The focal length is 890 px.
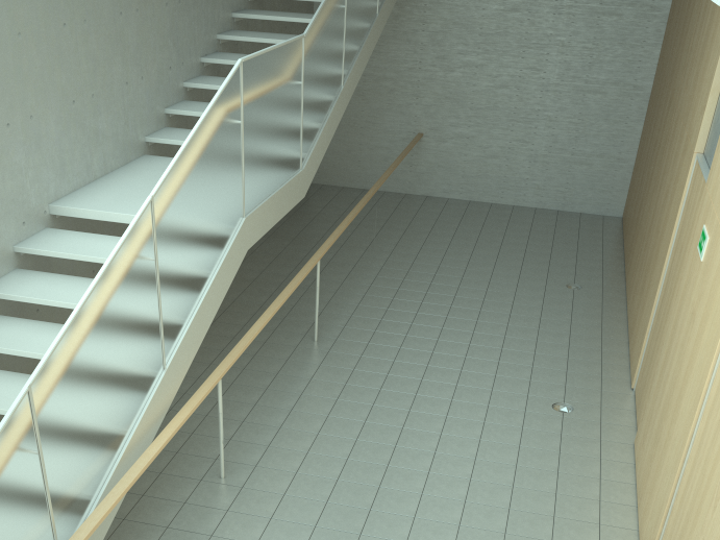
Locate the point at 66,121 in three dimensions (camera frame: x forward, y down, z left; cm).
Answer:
(733, -107, 224)

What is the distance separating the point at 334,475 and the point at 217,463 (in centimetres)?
91

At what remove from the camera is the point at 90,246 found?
22.0 feet

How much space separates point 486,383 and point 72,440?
467 cm

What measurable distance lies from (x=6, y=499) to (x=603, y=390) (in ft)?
19.2

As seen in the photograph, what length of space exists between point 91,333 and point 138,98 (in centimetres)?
438

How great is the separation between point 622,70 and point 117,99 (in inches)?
300

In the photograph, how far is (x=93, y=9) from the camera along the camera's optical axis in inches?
303

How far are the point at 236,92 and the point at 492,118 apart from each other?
311 inches

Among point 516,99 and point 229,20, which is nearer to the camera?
point 229,20

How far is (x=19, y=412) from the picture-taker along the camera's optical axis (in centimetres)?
393

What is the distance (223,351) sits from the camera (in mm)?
8603

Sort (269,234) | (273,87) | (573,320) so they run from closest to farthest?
1. (273,87)
2. (573,320)
3. (269,234)

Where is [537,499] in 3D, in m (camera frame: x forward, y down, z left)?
(6.42, 1.64, -1.32)

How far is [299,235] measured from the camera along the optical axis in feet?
39.9

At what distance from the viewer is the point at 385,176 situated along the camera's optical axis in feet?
38.0

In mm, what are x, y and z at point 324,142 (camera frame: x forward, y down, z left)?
(8878, -1104, 333)

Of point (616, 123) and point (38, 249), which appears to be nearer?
point (38, 249)

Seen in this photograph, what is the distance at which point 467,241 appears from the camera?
1231cm

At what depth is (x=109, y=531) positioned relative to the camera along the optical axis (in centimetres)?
573

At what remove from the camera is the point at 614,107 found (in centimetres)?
1342

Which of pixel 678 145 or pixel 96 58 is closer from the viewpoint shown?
pixel 96 58

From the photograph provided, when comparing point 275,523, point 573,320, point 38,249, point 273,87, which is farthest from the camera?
point 573,320
